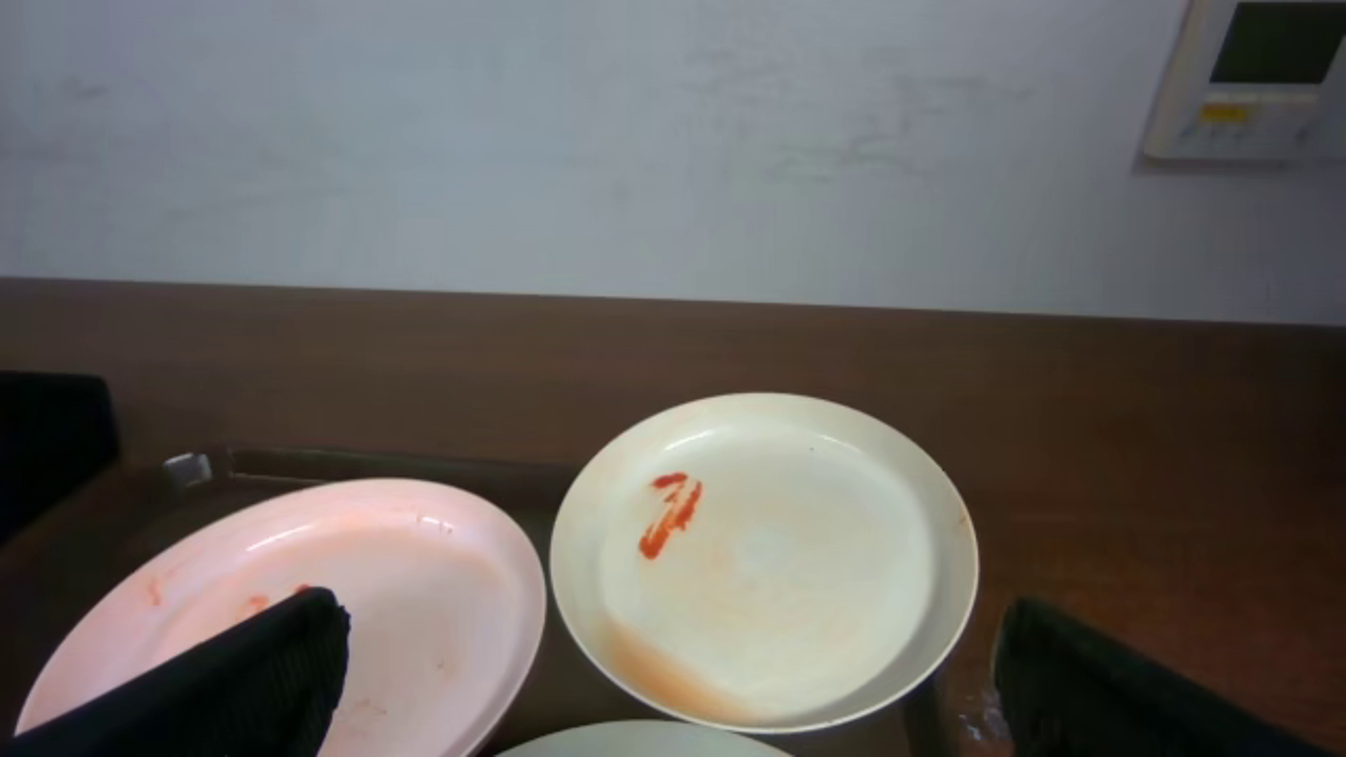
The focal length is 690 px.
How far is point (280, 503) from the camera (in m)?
0.34
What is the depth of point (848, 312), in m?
0.62
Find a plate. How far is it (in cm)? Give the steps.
Pixel: (764, 543)
Edge pixels: (552, 562), (976, 562)
Size in the image = 976 - 552 = 424 px
Real size ≈ 19.8 cm
Depth = focal length × real size / size in the image = 690 × 19.8 / 424 = 32.2 cm
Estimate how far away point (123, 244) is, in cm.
63.5
